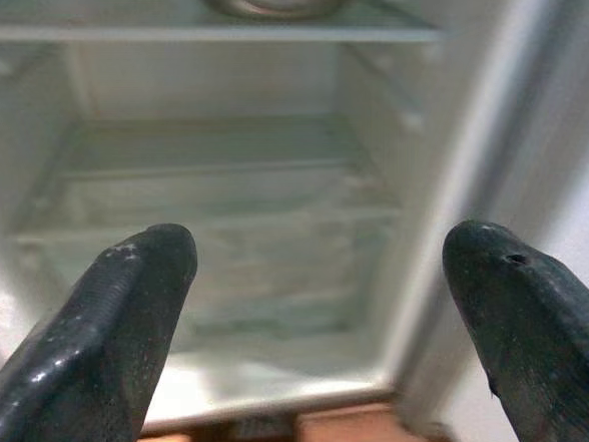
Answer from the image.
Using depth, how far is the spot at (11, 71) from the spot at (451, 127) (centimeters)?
40.2

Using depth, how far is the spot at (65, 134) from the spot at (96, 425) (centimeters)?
52.4

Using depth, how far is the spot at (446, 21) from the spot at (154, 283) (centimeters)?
34.0

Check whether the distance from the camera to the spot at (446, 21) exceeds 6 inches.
yes

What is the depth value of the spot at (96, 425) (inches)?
2.4

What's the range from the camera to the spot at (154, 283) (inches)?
2.9

